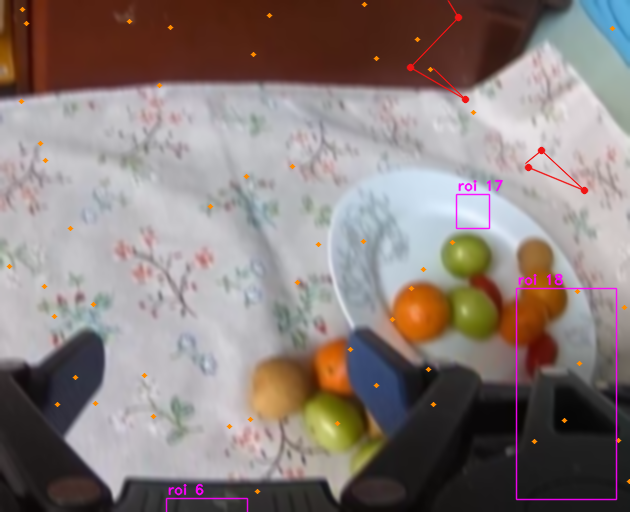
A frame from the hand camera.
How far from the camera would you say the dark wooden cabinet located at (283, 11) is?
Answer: 346 mm
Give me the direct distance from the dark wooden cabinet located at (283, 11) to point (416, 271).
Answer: 205 mm
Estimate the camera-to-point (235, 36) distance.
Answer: 349 mm
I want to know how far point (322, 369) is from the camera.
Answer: 248 mm
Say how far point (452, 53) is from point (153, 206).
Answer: 308 mm
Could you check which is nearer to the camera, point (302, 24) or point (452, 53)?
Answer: point (302, 24)
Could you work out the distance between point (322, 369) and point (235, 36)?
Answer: 242 mm
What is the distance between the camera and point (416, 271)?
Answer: 331 mm
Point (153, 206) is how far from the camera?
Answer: 300 mm
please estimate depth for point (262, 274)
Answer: 292 mm
